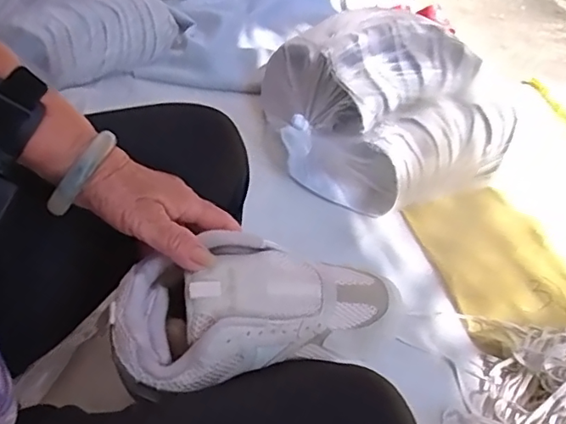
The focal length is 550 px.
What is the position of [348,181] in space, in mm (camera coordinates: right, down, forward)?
(119, -55, 996)

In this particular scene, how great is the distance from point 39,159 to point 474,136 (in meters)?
0.87

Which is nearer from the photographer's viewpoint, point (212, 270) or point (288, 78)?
point (212, 270)

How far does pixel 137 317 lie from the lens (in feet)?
1.17

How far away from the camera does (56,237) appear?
49.8 cm

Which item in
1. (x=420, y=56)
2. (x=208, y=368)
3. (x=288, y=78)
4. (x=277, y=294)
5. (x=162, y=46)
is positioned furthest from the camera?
(x=162, y=46)

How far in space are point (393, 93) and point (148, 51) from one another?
0.56m

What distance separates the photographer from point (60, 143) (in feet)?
1.14

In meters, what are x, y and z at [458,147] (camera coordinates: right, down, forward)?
(0.325, -0.118, 1.010)

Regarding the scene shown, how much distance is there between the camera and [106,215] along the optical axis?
1.194ft

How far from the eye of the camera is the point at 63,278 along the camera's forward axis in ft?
1.69

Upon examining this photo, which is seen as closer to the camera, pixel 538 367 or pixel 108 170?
pixel 108 170

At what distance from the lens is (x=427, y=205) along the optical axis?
1.02 meters

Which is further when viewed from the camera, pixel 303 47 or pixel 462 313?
pixel 303 47

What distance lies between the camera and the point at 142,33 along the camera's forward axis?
1191 millimetres

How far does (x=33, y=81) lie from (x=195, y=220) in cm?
13.8

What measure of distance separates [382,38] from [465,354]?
0.58 metres

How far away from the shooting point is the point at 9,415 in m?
0.29

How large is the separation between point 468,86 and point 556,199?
1.246 feet

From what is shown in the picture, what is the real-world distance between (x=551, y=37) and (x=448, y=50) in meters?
0.80

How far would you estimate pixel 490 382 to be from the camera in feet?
2.60

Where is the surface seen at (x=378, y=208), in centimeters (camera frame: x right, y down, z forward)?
(17.3, -0.7, 98.6)

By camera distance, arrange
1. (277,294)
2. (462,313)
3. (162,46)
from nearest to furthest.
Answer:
(277,294) → (462,313) → (162,46)
